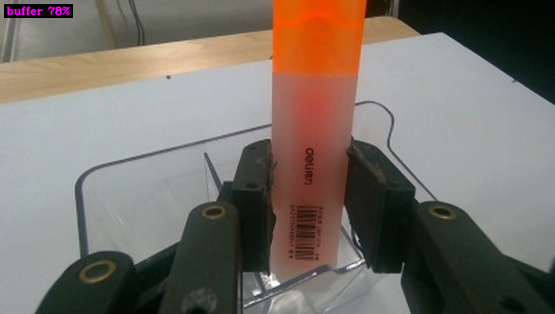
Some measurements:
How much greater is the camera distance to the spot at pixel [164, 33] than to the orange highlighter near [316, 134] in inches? 61.2
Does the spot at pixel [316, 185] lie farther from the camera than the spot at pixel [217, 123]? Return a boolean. False
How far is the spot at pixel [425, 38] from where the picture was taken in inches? 17.1
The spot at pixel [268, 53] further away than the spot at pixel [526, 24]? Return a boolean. False
